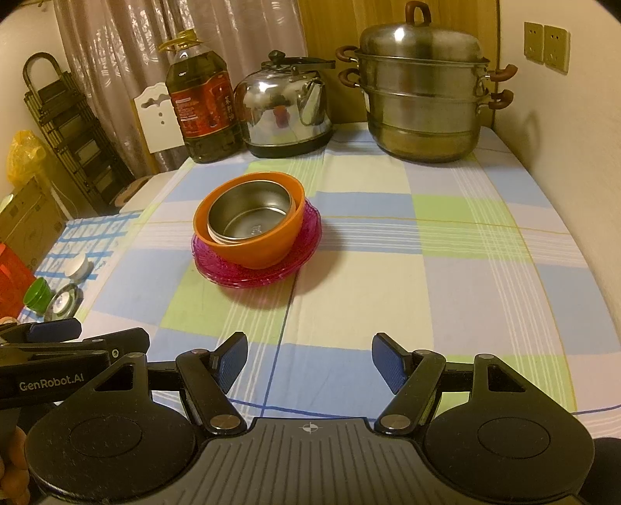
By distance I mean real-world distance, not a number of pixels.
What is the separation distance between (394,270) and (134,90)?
2.023 m

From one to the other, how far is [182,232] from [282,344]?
311 millimetres

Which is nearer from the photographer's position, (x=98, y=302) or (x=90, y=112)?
(x=98, y=302)

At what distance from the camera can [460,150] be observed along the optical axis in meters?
0.488

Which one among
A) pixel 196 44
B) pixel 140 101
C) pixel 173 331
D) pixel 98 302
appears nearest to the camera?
pixel 173 331

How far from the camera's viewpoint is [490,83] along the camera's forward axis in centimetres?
55.0

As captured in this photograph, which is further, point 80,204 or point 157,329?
point 80,204

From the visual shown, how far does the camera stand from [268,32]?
1.180 metres

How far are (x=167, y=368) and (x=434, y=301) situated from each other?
1.009ft

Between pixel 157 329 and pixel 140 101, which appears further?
pixel 140 101

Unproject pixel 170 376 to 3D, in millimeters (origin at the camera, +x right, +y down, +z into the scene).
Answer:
(-45, 35, 83)

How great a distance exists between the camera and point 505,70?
33.3 cm

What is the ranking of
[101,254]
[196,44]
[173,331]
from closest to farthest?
[173,331] → [196,44] → [101,254]

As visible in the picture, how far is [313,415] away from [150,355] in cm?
22.6

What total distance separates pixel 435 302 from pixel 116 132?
244.6cm

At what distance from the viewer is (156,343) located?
34.1 centimetres

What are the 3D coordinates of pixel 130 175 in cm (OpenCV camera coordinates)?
(-150.8, -78.5, 202.9)

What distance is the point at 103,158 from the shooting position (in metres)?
1.800

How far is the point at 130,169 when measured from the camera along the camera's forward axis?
1.994m

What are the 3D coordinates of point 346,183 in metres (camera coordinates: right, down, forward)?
(0.069, -0.156, 0.518)

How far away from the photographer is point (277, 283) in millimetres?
385

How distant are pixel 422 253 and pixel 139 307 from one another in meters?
0.422

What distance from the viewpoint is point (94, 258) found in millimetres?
980
